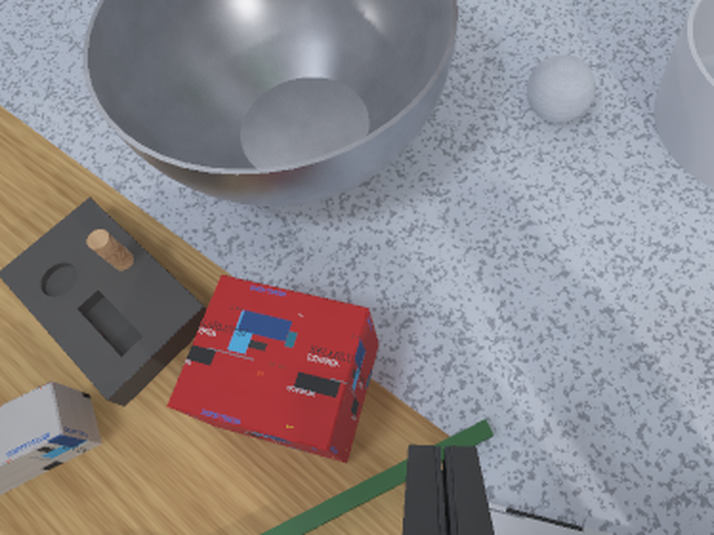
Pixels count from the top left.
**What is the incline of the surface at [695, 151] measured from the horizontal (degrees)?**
83°

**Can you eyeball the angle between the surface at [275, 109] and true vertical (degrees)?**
90°

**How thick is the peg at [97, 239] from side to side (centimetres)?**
1.1 centimeters

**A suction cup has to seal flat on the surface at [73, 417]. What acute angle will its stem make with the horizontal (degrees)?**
0°

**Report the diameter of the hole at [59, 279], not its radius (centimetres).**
2.0 centimeters

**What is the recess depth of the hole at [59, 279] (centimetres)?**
0.5 centimeters

